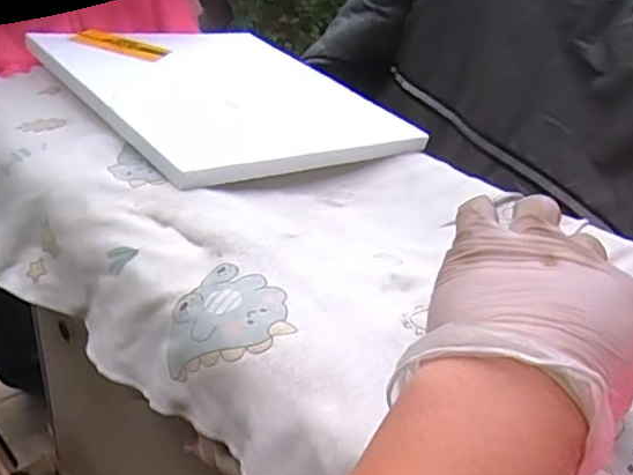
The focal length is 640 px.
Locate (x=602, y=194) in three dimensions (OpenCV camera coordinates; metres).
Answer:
(0.322, -0.048, 0.723)

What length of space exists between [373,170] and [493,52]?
1.201ft

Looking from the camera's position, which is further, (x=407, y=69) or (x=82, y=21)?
(x=407, y=69)

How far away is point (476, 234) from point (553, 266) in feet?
0.122

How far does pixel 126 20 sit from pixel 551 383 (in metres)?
0.626

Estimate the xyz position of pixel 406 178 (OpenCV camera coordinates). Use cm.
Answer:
(7.6, -5.0, 54.7)

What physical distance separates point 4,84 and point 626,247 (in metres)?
0.546

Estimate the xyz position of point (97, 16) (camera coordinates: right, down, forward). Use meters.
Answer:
(-0.228, -0.230, 0.669)

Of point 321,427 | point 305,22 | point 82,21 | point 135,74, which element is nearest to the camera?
point 321,427

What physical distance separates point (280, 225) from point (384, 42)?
2.060 feet

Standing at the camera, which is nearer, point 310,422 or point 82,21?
point 310,422

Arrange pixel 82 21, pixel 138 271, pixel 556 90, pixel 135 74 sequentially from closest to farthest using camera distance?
pixel 138 271 < pixel 135 74 < pixel 82 21 < pixel 556 90

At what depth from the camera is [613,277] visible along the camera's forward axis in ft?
0.815

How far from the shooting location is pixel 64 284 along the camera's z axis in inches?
17.60

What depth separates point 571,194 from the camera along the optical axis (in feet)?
2.496

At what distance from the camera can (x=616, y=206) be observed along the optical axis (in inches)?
27.64

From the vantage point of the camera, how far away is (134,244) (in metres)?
0.394

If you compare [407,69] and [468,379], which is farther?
[407,69]

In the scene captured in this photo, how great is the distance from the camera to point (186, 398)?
1.132ft

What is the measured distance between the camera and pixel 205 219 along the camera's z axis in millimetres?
408

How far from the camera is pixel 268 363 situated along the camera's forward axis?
0.314 metres

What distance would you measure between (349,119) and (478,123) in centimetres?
32.7

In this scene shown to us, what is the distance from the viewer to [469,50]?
33.32 inches
